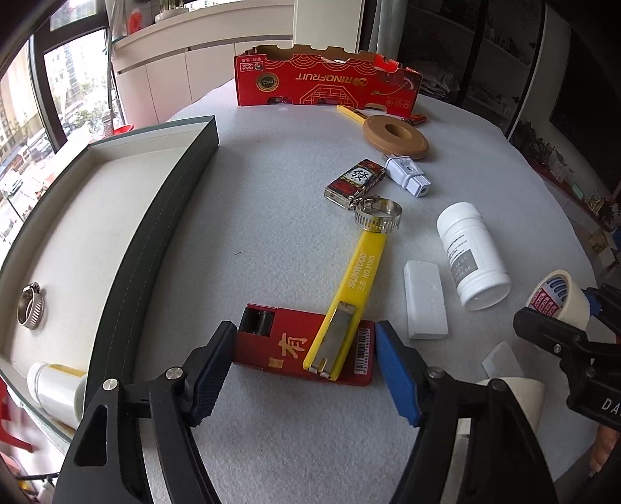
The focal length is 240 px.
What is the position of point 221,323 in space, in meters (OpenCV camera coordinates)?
(-0.040, 0.028, 0.108)

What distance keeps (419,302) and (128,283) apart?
0.165 meters

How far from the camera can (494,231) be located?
18.3cm

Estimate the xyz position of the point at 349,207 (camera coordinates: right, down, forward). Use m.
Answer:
(0.034, -0.043, 0.174)

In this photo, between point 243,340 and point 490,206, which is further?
point 490,206

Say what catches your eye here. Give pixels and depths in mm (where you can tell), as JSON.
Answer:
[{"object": "hose clamp", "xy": [30, 306]}, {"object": "yellow utility knife", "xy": [349, 295], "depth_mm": 119}, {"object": "red box", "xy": [287, 345], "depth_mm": 107}, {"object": "white bottle", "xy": [58, 392]}]

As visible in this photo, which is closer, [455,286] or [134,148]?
[455,286]

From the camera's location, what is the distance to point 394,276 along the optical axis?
0.147 meters

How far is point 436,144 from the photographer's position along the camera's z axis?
275mm

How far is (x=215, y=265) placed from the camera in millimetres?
145

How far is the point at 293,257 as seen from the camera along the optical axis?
152 mm

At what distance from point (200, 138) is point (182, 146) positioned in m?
0.064

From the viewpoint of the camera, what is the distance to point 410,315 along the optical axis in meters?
0.126

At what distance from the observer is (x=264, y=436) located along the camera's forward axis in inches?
3.64

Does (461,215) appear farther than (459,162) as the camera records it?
No

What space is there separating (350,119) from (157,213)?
283 mm

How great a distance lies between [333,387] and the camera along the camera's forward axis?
0.358 feet

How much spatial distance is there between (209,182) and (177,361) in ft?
0.494
